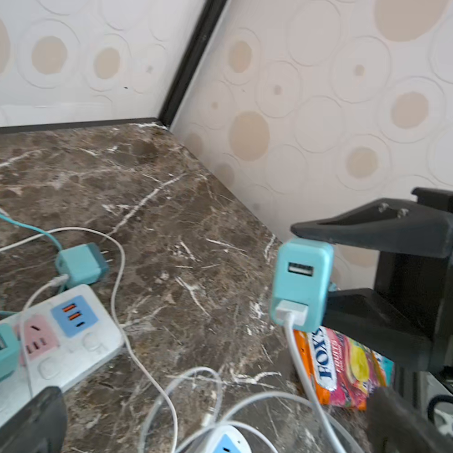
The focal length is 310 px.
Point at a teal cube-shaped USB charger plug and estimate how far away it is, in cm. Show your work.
Location: (304, 262)
Edge pixels: (273, 280), (328, 288)
Apparent size = sqrt((328 - 273)^2 + (288 - 280)^2) = 56 px
Real size ≈ 2.6 cm
Distance = focal length * real size / apparent size = 310 * 2.6 / 56 = 14.4 cm
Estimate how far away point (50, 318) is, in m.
0.297
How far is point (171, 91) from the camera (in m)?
0.751
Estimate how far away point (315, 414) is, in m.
0.416
